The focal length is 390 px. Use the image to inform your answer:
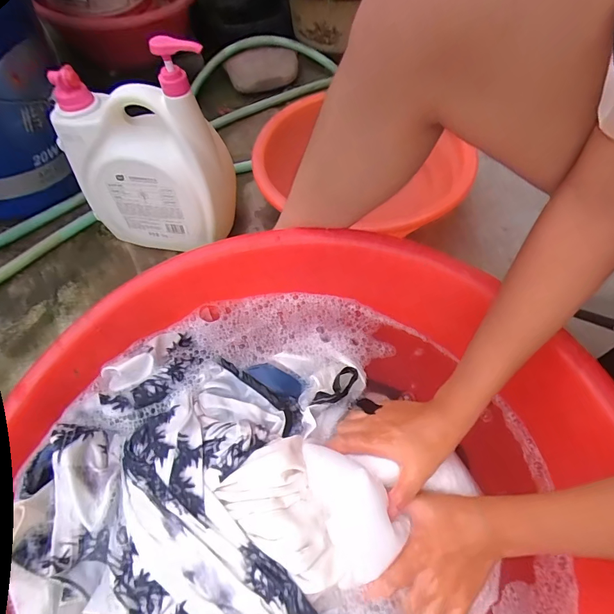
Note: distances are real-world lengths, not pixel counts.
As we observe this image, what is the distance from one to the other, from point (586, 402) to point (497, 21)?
0.32 meters

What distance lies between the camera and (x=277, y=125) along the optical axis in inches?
27.00

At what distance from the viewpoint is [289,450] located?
36.9 cm

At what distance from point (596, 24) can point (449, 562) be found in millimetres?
398

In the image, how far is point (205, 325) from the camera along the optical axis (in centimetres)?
48.2

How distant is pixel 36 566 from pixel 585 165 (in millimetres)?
530

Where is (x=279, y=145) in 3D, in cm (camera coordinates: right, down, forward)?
(-4.9, -28.1, 68.2)

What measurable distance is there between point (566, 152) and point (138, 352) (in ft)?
1.45

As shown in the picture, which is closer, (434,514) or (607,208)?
(607,208)

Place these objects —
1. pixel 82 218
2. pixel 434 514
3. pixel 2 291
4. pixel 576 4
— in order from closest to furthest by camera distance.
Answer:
pixel 576 4, pixel 434 514, pixel 2 291, pixel 82 218

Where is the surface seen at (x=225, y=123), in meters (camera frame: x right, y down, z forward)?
(-0.186, -0.422, 0.900)

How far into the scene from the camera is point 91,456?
379 millimetres

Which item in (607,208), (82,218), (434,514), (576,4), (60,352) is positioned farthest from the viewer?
(82,218)

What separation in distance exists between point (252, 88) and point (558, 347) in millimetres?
905

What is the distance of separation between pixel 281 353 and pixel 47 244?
53.7 cm

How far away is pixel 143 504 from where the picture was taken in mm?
348

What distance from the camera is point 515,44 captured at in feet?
0.76

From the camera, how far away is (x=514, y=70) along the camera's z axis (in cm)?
24.1

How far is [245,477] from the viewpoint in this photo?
1.146 feet

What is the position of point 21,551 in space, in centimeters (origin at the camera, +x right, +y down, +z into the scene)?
(-24.0, 20.6, 32.9)

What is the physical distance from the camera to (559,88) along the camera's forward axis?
0.815ft

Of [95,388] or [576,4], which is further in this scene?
[95,388]

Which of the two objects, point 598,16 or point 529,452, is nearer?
point 598,16
